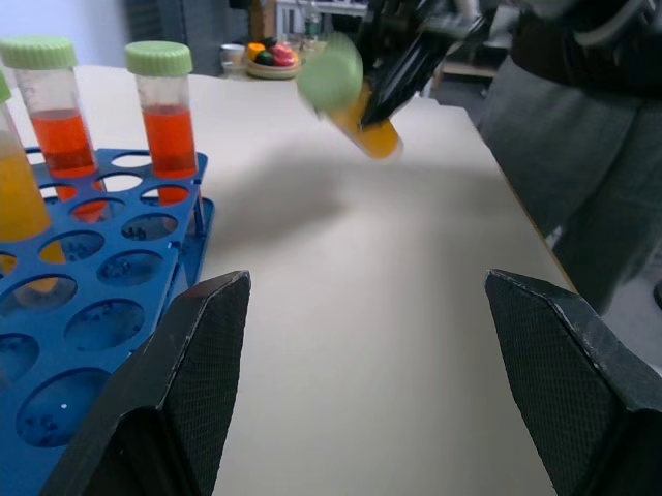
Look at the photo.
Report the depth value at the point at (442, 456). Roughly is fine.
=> Its depth is about 17cm.
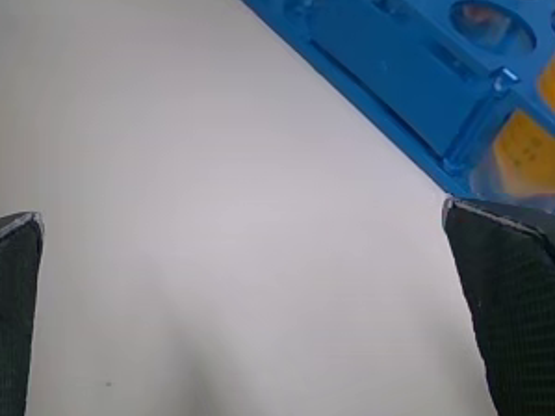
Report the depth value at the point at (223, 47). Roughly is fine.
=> Its depth is about 26cm.
